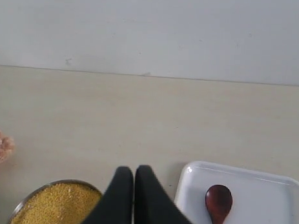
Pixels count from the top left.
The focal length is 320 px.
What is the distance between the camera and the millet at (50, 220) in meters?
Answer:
~0.468 m
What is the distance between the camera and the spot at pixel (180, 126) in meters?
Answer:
~0.663 m
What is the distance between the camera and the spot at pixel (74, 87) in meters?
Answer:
~0.797 m
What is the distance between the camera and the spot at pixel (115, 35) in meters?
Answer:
~0.744 m
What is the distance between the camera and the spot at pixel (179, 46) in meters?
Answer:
~0.725 m
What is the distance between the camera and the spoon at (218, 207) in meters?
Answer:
~0.507 m
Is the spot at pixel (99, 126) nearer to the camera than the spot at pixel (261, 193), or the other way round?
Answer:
the spot at pixel (261, 193)
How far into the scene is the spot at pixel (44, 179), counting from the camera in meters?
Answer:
~0.588 m
